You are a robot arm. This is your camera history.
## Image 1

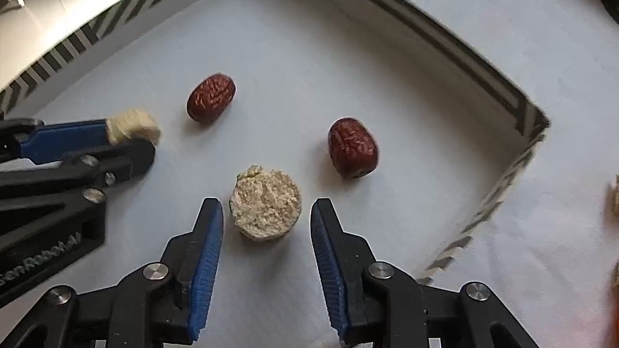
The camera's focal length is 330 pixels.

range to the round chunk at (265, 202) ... 11.9 cm
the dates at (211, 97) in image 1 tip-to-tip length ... 2.9 cm
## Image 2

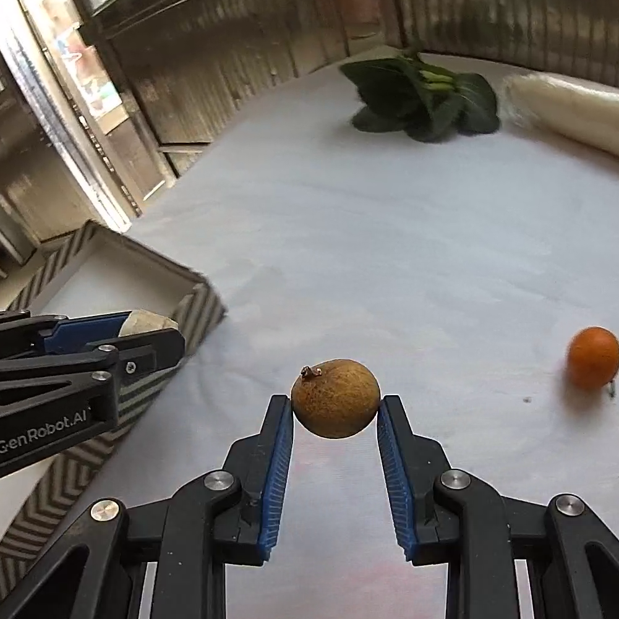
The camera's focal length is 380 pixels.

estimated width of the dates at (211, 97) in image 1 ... 1.9 cm
